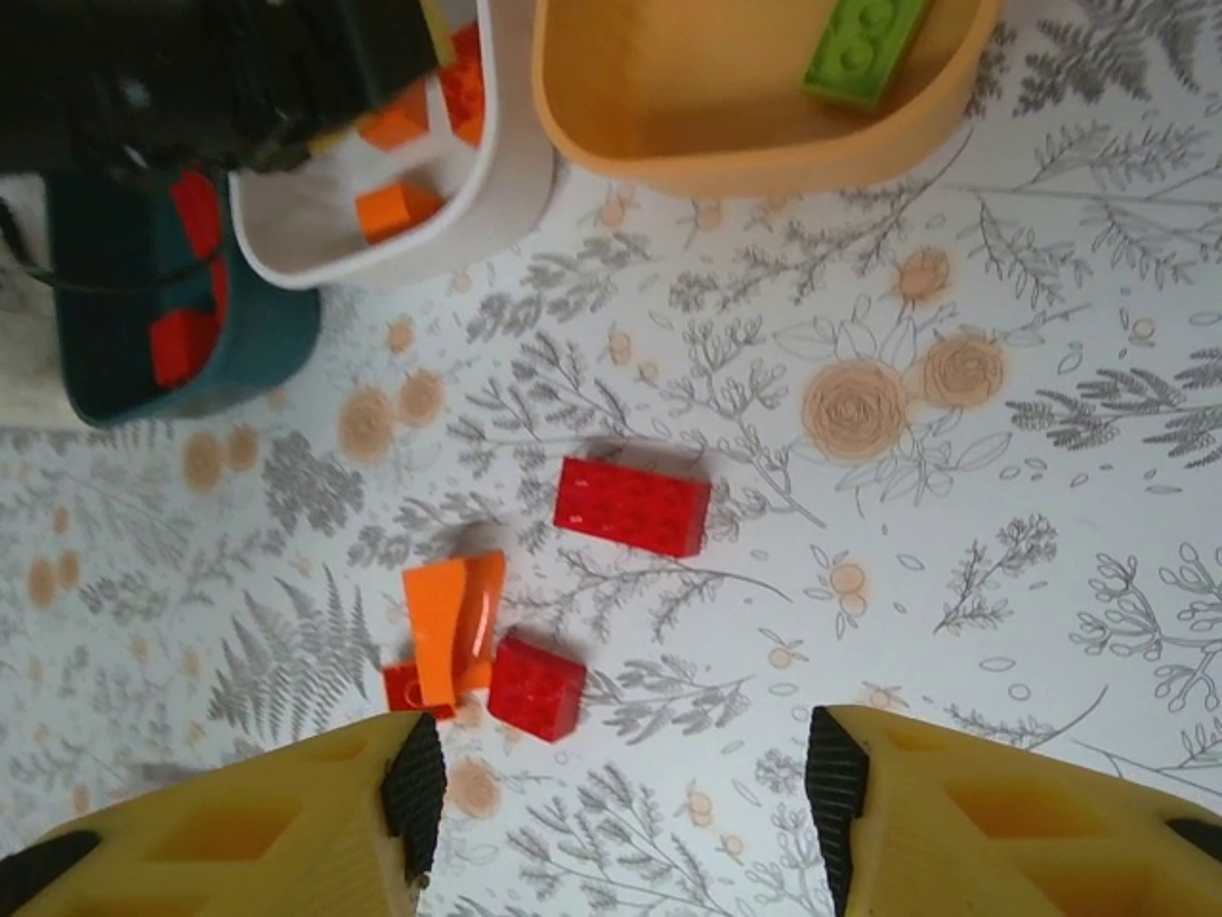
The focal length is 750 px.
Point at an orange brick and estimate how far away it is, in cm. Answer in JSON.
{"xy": [396, 209], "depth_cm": 36.0}
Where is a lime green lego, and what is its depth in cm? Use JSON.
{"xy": [867, 37], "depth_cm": 27.9}
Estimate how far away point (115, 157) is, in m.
0.258
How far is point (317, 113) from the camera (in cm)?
27.0
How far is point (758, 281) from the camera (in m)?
0.309
